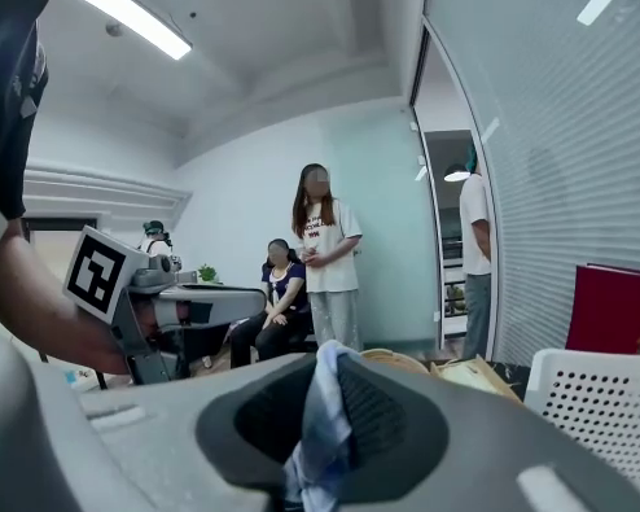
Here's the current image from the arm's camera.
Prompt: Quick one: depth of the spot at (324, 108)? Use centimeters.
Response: Approximately 184.1 cm.

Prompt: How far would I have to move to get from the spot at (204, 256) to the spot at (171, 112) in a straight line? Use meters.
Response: ~2.314 m

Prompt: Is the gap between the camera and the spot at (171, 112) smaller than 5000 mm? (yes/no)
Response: Yes

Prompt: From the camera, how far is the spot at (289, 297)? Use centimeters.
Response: I'd estimate 155.5 cm.

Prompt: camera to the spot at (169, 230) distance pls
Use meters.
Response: Estimated at 2.550 m.

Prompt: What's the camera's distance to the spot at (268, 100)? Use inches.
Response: About 80.9 in.

